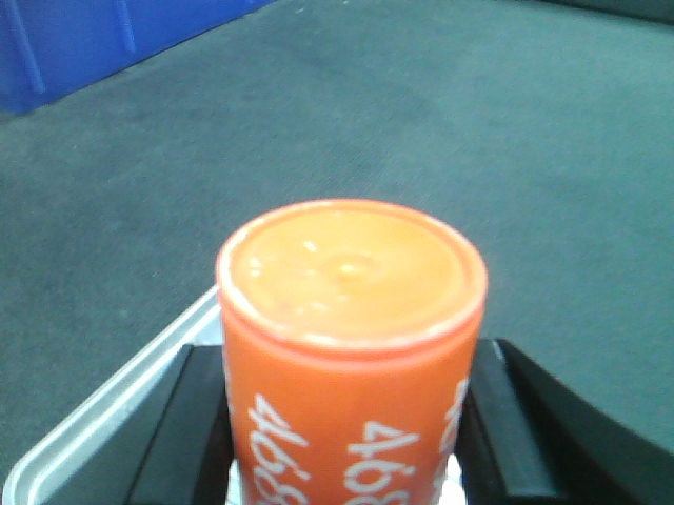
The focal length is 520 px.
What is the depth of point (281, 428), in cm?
7.6
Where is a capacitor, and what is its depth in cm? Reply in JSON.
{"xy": [354, 347], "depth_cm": 6.7}
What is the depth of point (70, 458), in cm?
20.8
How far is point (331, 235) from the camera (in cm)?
9.3
